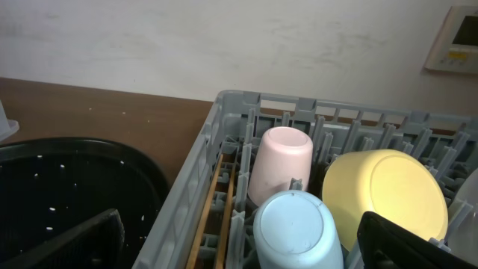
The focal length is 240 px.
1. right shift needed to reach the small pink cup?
Yes.
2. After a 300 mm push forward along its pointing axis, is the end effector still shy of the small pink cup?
No.
